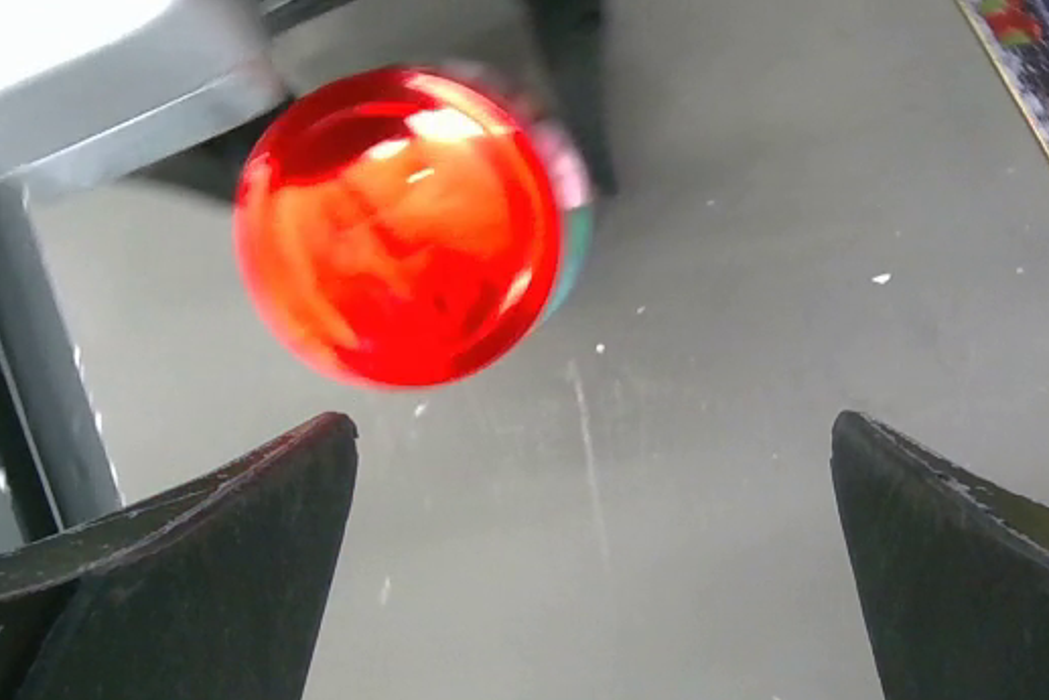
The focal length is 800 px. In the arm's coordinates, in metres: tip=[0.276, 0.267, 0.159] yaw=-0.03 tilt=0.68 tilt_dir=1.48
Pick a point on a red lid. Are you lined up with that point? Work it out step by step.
Red lid: pixel (398, 228)
Where the gripper would land if lowered vertically: (578, 306)
Gap right in the picture ≈ -0.037 m
Gap up in the picture ≈ 0.037 m
Picture right, in the arm's axes = (cos(yaw), sin(yaw)) = (cos(-0.03), sin(-0.03)) = (1.000, -0.030)
Picture up, in the arm's axes = (-sin(yaw), cos(yaw)) = (0.030, 1.000)
Move = gap right * picture right + gap up * picture up = -0.037 * (1.000, -0.030) + 0.037 * (0.030, 1.000) = (-0.036, 0.038) m
New position = tip + move = (0.276, 0.267) + (-0.036, 0.038) = (0.240, 0.305) m
Length of the move = sqrt((-0.036)^2 + 0.038^2) = 0.052 m
Lined up (within 0.02 m)? 0.052 >= 0.02, so no
